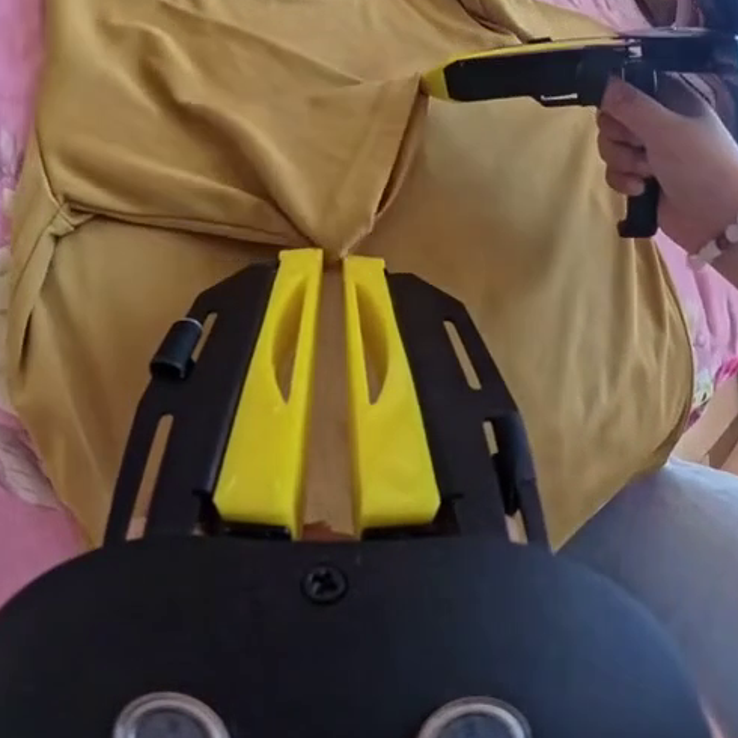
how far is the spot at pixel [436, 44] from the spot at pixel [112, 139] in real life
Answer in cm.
25.3 centimeters
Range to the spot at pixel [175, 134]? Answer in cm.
18.7 centimeters
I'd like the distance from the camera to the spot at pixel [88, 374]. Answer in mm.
171 millimeters
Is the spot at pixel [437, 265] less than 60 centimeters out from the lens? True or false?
true
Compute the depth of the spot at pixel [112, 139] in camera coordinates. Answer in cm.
17.1 centimeters
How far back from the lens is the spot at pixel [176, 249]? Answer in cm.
18.8 centimeters
